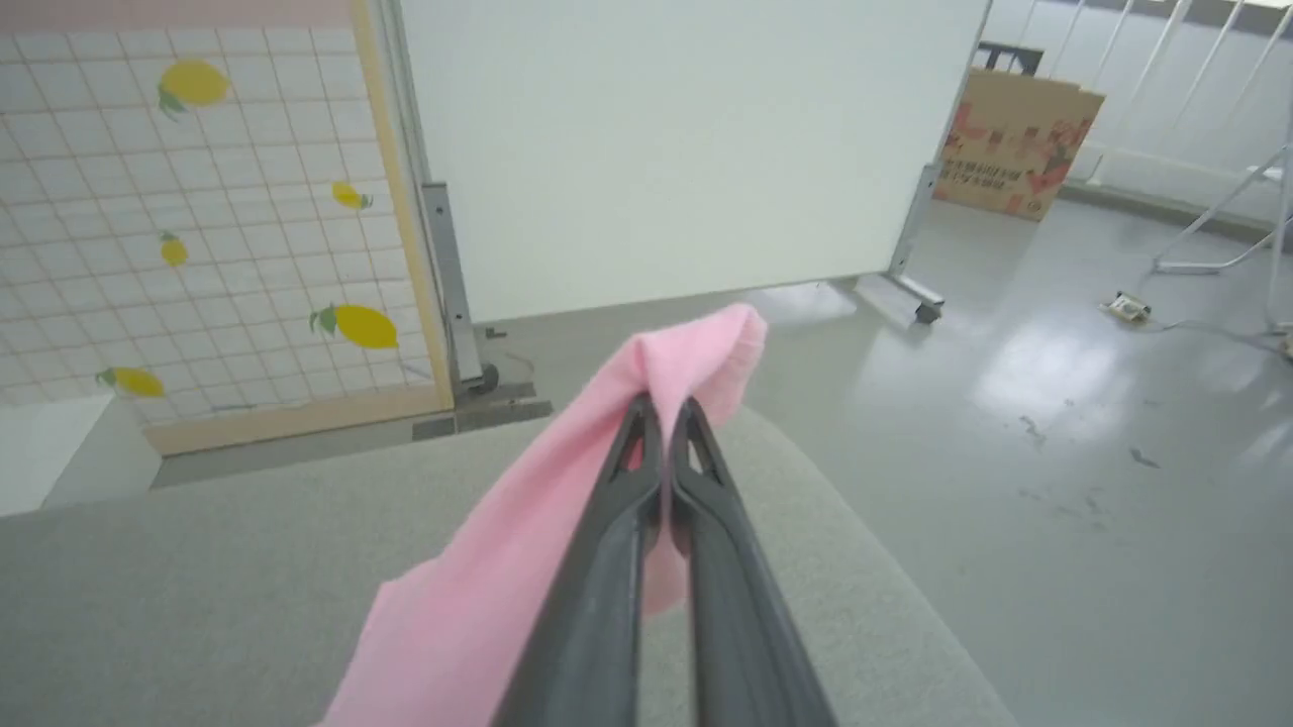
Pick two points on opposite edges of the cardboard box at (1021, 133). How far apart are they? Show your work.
Physical size: about 50.6 cm
Endpoints: (1004, 212), (1033, 78)
Apparent size = sqrt((1033 - 1004)^2 + (212 - 78)^2) = 137 px
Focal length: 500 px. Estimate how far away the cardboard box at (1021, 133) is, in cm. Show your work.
Distance from the camera = focal length * physical size / apparent size = 500 * 50.6 / 137 = 184.7 cm
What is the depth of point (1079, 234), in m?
1.93
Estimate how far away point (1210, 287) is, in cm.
161.4
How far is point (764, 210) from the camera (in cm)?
111.4
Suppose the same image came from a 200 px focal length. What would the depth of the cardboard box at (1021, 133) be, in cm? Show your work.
Distance from the camera = focal length * physical size / apparent size = 200 * 50.6 / 137 = 73.9 cm
